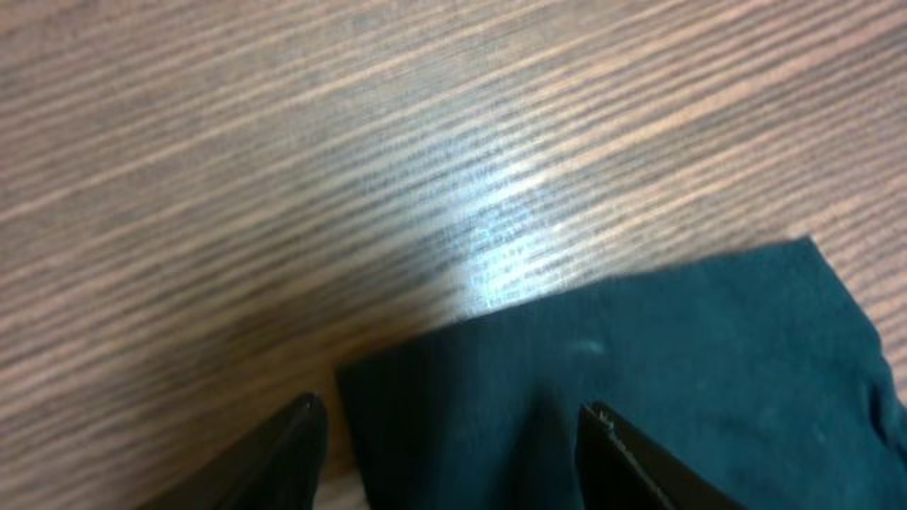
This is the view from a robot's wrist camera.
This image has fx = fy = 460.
[INFO] the fabric near (723, 346) fingertip range (centimetres): 7.7
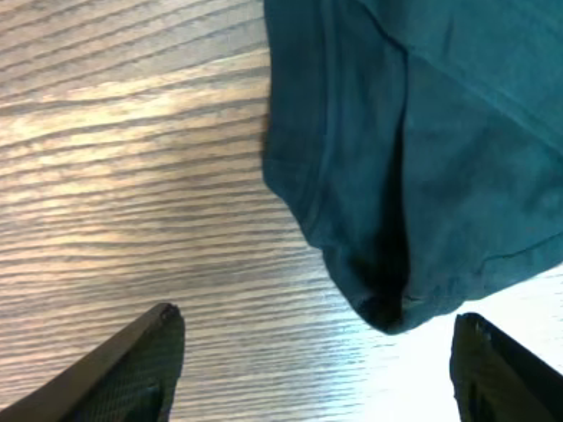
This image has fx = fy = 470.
[INFO] the fabric near (524, 48) fingertip range (centimetres): 11.4
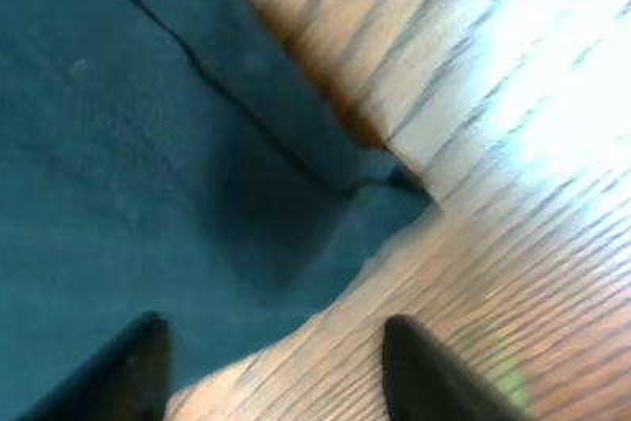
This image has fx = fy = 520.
[INFO] the fabric near (67, 161) fingertip range (centimetres): 6.8
